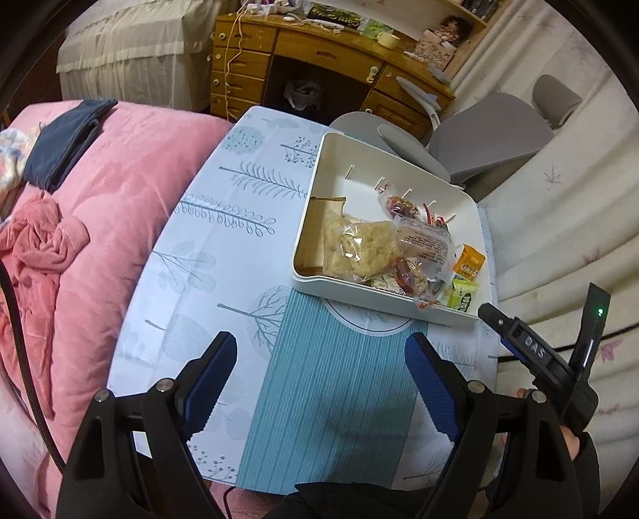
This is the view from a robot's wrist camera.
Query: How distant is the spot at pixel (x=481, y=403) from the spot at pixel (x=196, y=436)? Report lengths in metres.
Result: Around 0.309 metres, point to point.
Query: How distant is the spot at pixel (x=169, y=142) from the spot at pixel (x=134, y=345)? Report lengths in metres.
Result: Around 0.528 metres, point to point.
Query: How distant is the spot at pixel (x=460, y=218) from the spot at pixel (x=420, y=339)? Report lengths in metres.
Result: Around 0.429 metres, point to point.
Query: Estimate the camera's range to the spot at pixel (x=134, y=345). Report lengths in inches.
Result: Depth: 9.6 inches.
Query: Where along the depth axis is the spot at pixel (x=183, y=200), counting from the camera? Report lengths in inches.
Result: Approximately 13.0 inches.
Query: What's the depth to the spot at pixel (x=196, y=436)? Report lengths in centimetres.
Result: Maybe 22.7 centimetres.
